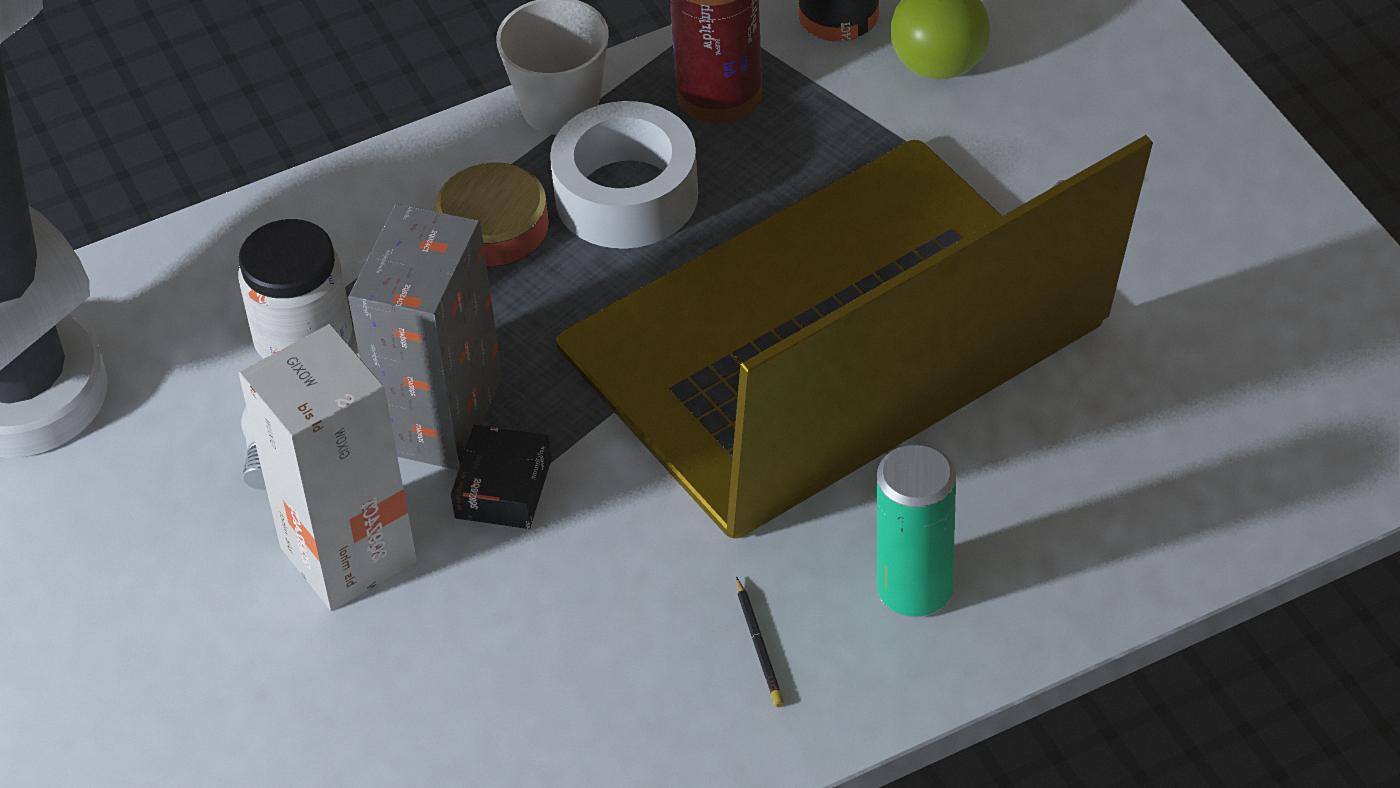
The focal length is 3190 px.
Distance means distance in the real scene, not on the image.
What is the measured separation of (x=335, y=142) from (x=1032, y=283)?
4.578 feet

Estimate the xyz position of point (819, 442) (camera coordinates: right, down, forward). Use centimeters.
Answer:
(8.4, 3.4, 223.4)

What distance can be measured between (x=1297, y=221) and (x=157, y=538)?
0.894 meters

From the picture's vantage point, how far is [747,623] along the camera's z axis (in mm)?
2221

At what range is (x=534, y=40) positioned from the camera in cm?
254.5

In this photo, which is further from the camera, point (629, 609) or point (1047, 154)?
point (1047, 154)

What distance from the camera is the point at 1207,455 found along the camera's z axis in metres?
2.303

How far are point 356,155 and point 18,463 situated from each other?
1.252ft

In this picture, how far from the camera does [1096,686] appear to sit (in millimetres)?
2209

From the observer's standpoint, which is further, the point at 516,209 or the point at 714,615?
the point at 516,209

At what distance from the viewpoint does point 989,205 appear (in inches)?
96.61

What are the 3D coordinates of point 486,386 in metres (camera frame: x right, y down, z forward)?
(-0.157, -0.006, 2.344)

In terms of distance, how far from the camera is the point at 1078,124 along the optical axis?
99.30 inches

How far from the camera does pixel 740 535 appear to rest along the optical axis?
7.446ft

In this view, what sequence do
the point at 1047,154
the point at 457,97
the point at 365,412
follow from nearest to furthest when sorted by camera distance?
the point at 365,412
the point at 1047,154
the point at 457,97

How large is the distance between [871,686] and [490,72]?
59.30 inches

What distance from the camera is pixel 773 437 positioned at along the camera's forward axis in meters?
2.183

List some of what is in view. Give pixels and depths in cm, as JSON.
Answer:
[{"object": "can", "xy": [499, 208], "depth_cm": 244.3}]
